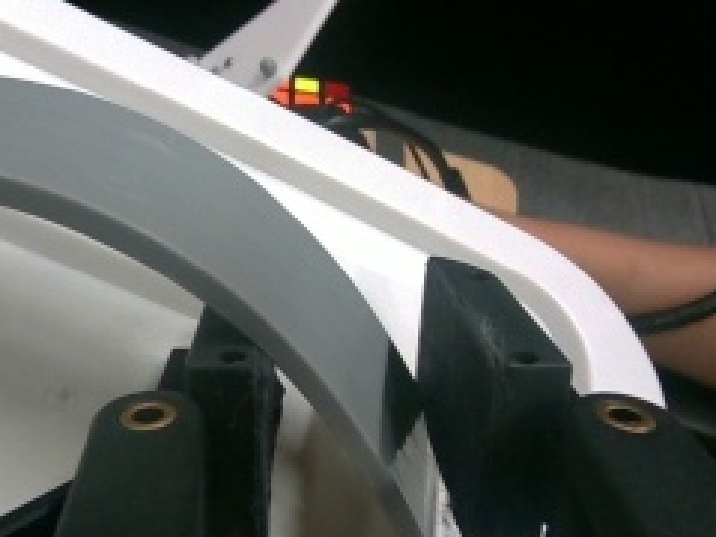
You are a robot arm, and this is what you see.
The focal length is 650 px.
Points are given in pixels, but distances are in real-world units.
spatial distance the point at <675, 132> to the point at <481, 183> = 910 millimeters
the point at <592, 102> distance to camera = 1156 millimeters
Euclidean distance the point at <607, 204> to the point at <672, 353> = 1081 millimeters
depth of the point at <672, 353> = 371 millimeters
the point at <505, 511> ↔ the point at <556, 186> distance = 1355 millimeters
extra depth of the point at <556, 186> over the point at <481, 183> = 917 millimeters
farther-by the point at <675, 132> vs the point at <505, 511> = 1126 millimeters
